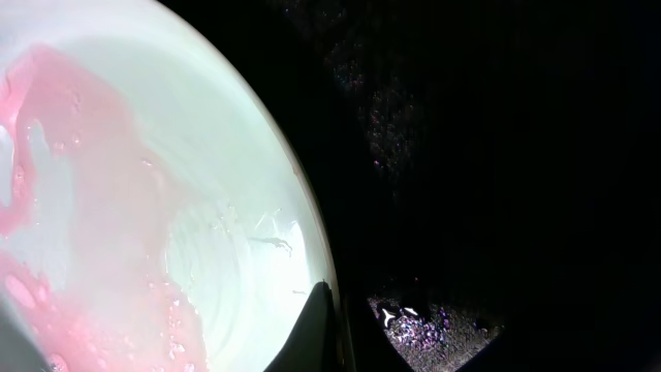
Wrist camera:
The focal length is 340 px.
viewer distance to the point at 57,289:
0.14 m
shallower of the point at 150,25 and the point at 146,273:
The point at 150,25
the point at 257,305-the point at 24,344 closer to camera:
The point at 257,305
Distance (the point at 146,273, the point at 257,305):
0.05 m
the point at 24,344 ↔ the point at 205,177 distance:
0.13 m
lens-to-point at 205,177 distance:
0.11 m
